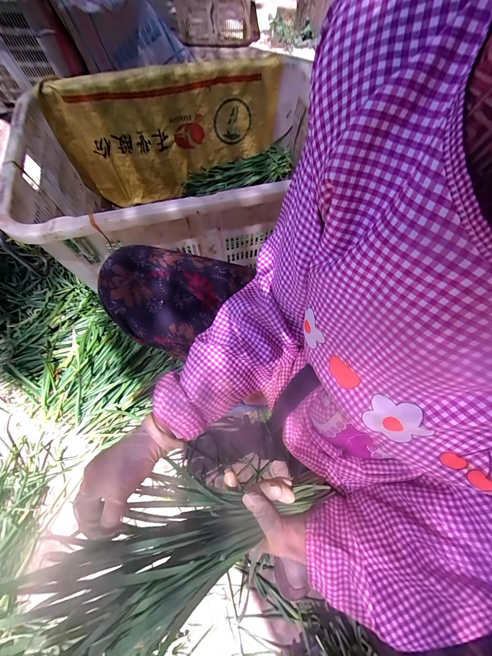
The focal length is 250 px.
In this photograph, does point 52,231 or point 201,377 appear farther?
point 52,231

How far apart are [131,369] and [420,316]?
613 millimetres

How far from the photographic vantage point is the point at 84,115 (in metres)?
0.57

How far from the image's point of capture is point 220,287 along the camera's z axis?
13.91 inches

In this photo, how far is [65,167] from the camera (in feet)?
1.92

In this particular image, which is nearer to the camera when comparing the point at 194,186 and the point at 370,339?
the point at 370,339

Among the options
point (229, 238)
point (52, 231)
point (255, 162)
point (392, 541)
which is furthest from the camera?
point (255, 162)

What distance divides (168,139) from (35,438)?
2.721ft

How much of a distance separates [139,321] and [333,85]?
302mm

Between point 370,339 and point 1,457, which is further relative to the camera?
point 1,457

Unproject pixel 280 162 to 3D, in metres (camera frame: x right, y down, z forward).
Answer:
(0.107, -0.509, 0.762)

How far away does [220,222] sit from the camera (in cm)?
47.3

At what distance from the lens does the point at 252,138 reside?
0.78m

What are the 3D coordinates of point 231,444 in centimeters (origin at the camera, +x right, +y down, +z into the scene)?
(-3.5, 27.6, 58.8)

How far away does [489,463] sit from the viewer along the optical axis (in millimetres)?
169

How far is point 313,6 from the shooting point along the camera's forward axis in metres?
1.74

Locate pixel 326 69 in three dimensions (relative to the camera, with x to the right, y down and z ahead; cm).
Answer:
(4.6, -14.8, 14.2)

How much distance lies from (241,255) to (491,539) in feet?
1.83

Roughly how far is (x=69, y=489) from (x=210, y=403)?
496 millimetres

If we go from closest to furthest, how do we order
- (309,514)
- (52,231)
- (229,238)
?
(309,514) < (52,231) < (229,238)

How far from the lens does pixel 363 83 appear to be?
12.9cm

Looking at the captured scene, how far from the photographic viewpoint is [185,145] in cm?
72.7

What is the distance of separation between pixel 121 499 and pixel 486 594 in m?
0.35
